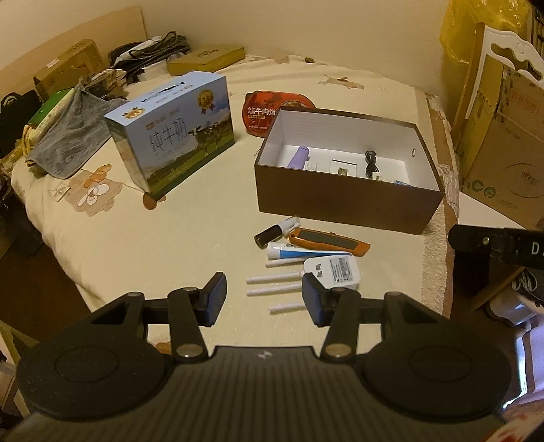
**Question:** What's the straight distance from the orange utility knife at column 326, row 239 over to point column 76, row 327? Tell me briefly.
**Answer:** ~16.5 inches

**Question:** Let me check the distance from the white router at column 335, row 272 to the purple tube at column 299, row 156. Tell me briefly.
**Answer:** Straight line: 12.2 inches.

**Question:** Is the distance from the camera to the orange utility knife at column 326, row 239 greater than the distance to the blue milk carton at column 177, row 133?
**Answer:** nope

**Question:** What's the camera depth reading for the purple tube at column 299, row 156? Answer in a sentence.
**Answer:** I'd estimate 23.2 inches.

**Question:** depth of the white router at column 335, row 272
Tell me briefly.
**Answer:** Around 15.1 inches.

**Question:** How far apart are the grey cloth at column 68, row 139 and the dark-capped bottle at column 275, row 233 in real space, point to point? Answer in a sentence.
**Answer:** The distance is about 34.8 inches.

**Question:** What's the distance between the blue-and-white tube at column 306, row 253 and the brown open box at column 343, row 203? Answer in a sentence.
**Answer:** It's about 4.6 inches.

